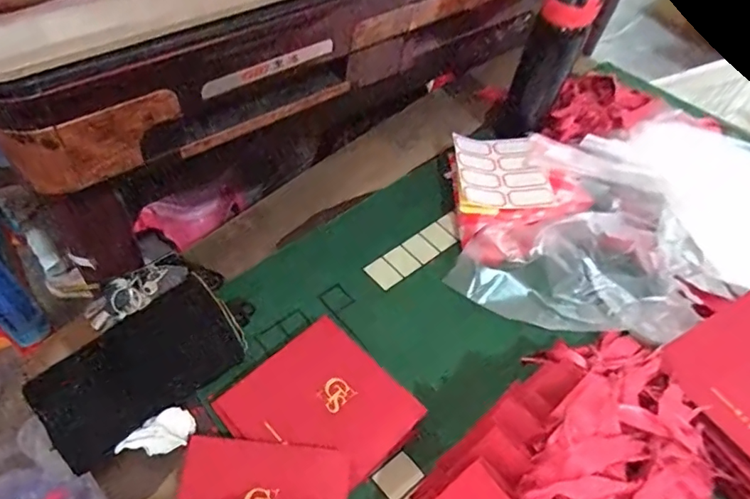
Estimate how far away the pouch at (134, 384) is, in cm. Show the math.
Edge pixels: (47, 435), (231, 310)
Actual size ≈ 22.0 cm
Apparent size = √((231 - 47)² + (435 - 310)²) = 222 px
Focal length ≈ 500 px
Distance from the camera = focal length · actual size / apparent size = 500 · 22.0 / 222 = 49.5 cm
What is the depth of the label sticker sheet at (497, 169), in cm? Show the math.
Edge pixels: (454, 185), (552, 185)
Actual size ≈ 12.5 cm
Apparent size = 552 - 454 = 98 px
Distance from the camera = focal length · actual size / apparent size = 500 · 12.5 / 98 = 63.8 cm
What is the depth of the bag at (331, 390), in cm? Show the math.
Edge pixels: (267, 358), (379, 469)
Actual size ≈ 14.7 cm
Apparent size = √((379 - 267)² + (469 - 358)²) = 158 px
Distance from the camera = focal length · actual size / apparent size = 500 · 14.7 / 158 = 46.5 cm
